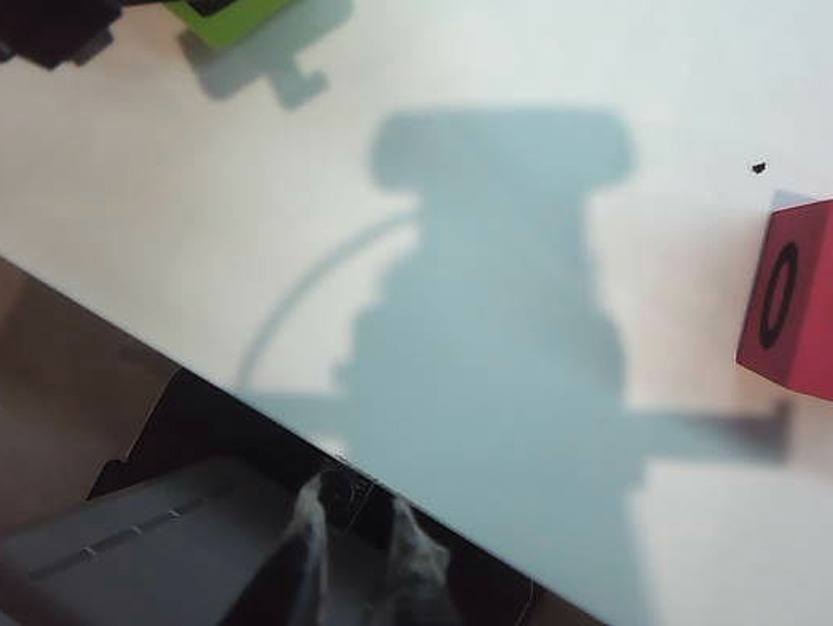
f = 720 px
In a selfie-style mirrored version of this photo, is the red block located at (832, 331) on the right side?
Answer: no
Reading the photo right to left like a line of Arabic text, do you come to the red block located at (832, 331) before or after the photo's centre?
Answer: before
